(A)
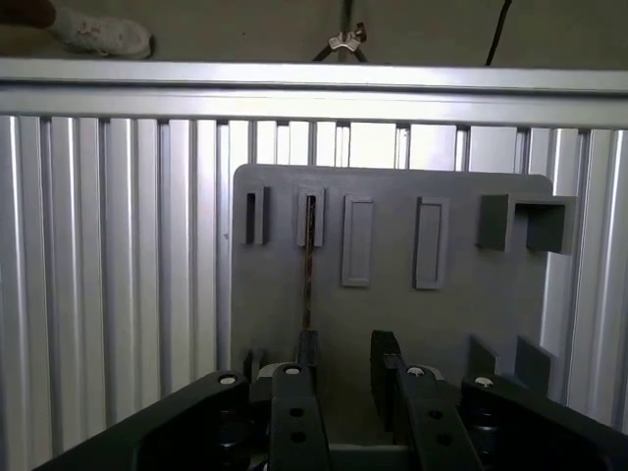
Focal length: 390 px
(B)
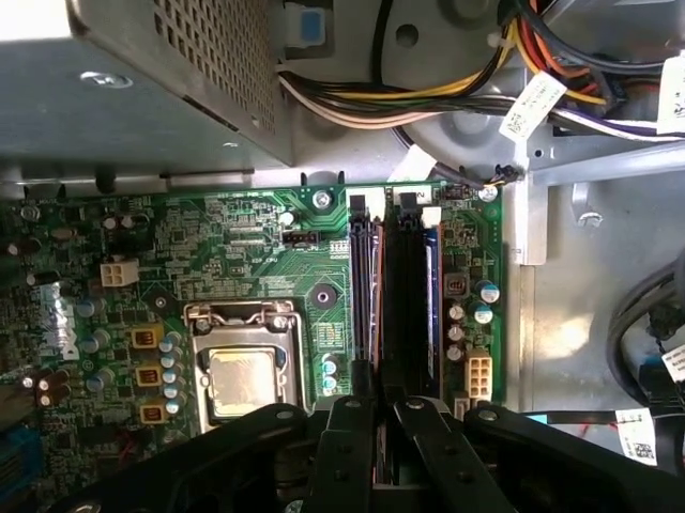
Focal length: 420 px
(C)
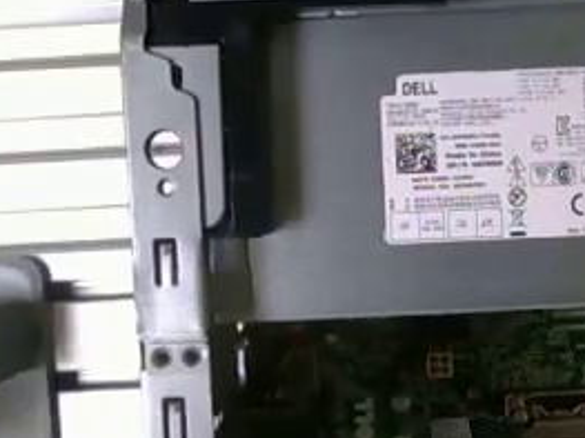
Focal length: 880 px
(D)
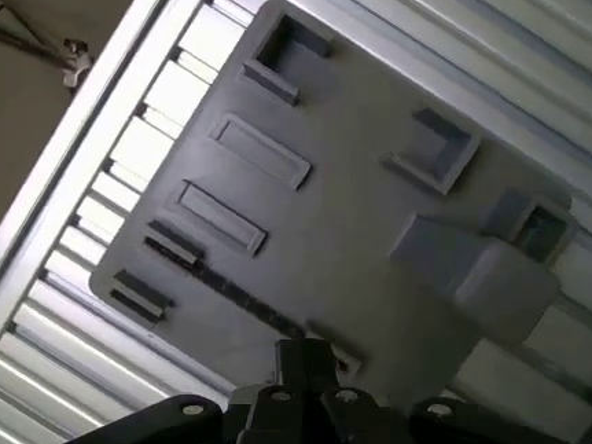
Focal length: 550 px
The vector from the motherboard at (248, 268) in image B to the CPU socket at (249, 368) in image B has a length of 0.046 m.
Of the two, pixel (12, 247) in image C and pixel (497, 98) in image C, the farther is pixel (12, 247) in image C.
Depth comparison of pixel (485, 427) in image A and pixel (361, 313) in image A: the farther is pixel (361, 313) in image A.
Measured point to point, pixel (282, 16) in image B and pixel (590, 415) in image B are 0.223 m apart.
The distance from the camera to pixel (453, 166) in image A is 0.254 m.
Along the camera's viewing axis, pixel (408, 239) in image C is 0.221 m out.
